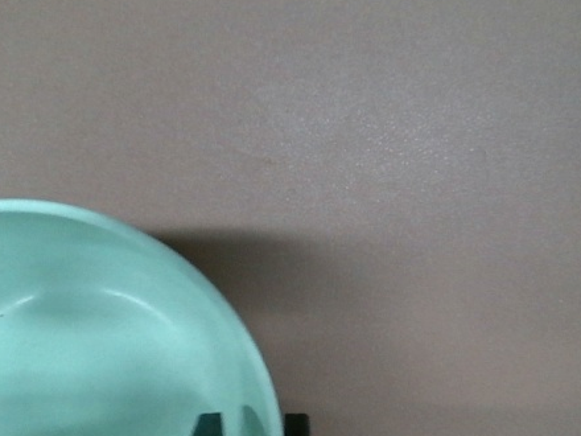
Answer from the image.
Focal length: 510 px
Operator: Where in the image can you see a green bowl? If something is missing from the image, reply n/a.
Robot: (x=33, y=361)
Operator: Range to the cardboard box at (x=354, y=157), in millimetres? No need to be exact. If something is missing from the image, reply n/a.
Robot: n/a
Operator: In this image, is the point at (x=163, y=317) over 110 mm away from the camera?
Robot: yes
Operator: So how far away from us is the point at (x=337, y=13) in this picture, in millimetres? No need to be exact.
Robot: approximately 173 mm
